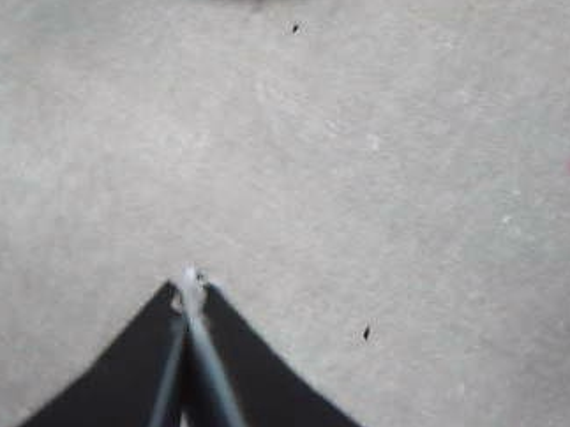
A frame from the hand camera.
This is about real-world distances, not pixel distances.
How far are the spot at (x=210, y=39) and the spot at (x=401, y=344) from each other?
18.7 centimetres.
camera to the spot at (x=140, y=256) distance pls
39.6 centimetres.
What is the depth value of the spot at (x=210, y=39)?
42.8 centimetres.
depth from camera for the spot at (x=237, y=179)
40.7 centimetres.
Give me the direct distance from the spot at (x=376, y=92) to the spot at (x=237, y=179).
8.6 centimetres.
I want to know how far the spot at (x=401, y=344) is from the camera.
38.6 centimetres.
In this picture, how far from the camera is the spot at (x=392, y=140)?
41.3 centimetres.
